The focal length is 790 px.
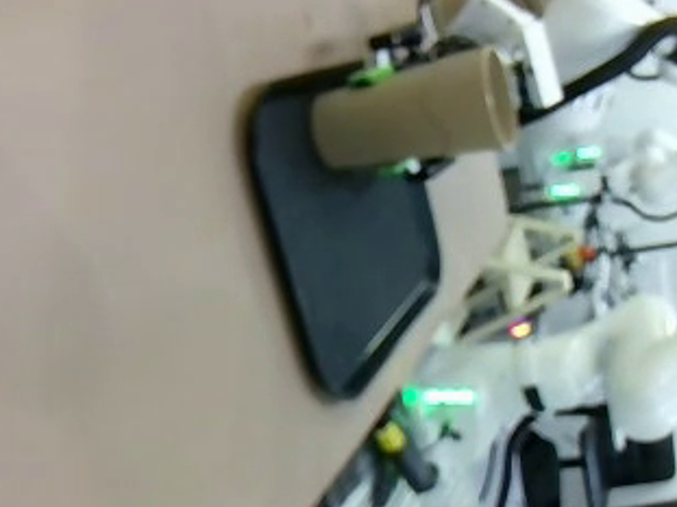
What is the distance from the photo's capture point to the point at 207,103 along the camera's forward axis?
537 millimetres

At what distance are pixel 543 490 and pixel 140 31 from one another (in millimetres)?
2834

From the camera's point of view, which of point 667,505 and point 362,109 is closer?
point 362,109

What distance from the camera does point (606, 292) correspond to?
268.4cm

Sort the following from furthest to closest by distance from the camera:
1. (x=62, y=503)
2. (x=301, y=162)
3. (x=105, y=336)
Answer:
1. (x=301, y=162)
2. (x=105, y=336)
3. (x=62, y=503)

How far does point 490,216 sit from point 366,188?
472 millimetres

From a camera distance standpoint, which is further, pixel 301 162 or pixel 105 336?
pixel 301 162

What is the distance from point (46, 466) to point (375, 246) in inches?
17.58

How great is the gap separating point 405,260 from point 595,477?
90.62 inches

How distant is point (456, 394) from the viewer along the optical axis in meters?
1.116

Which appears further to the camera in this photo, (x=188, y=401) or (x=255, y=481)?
(x=255, y=481)

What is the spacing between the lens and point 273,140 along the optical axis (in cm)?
60.6

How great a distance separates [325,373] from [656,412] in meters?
0.590

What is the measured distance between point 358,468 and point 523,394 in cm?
30.7

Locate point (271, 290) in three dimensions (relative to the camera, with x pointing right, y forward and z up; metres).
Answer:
(-0.049, 0.579, -0.027)

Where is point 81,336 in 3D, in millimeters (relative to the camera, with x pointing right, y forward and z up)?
(-135, 400, -42)

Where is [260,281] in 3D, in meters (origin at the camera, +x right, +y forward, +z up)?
(-0.056, 0.568, -0.020)

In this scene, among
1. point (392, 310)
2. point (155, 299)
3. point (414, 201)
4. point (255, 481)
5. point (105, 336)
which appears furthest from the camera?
point (414, 201)

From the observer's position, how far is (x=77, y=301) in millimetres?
401

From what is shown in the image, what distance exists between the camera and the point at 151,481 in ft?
1.409

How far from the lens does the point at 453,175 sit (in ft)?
3.350

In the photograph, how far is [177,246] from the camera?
1.591 ft

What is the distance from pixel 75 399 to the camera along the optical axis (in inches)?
15.31
